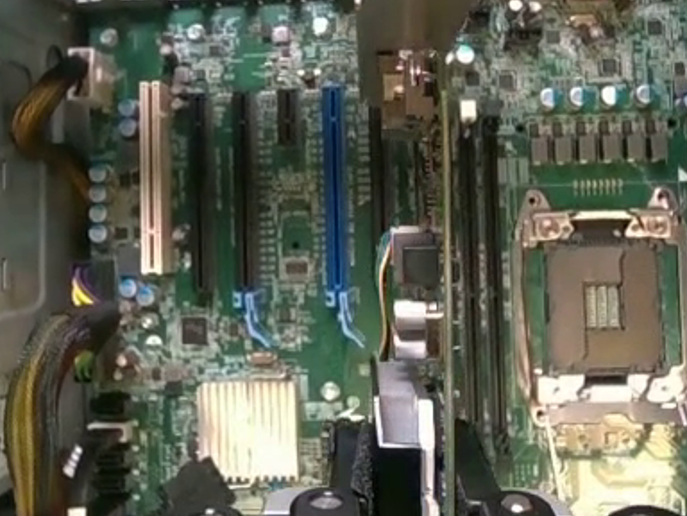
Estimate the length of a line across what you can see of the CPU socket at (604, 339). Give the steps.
Real span ≈ 8.7 cm
Endpoints: (602, 210), (606, 415)
Apparent span = √((606 - 602)² + (415 - 210)²) = 205 px
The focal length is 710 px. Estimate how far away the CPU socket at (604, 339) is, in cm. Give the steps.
Depth = focal length × real span / apparent span = 710 × 8.7 / 205 = 30.1 cm
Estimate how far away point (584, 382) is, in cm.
30.6
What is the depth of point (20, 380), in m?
0.240
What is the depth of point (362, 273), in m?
0.315
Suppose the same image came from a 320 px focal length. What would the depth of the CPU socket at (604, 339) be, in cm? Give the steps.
Depth = focal length × real span / apparent span = 320 × 8.7 / 205 = 13.6 cm
